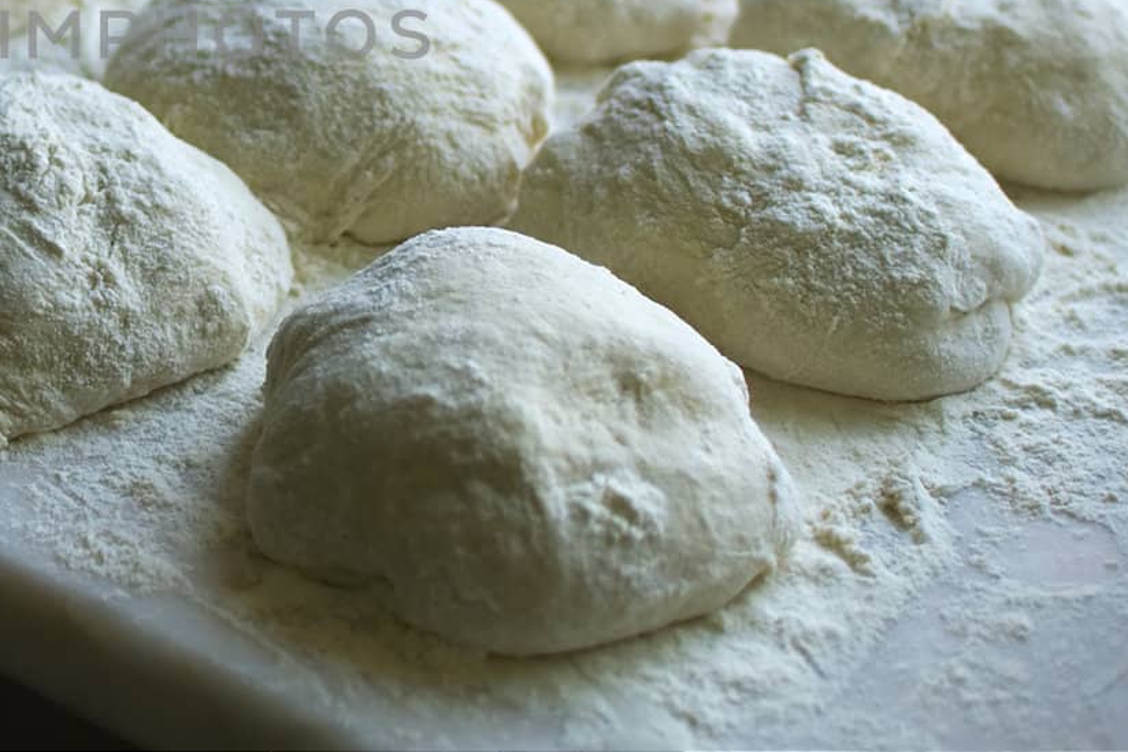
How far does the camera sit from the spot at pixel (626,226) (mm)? 755 mm
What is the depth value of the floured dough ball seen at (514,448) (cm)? 66.7 cm
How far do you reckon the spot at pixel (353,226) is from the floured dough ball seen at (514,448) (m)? 0.143 m
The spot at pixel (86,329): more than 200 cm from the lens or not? no
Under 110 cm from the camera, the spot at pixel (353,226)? yes
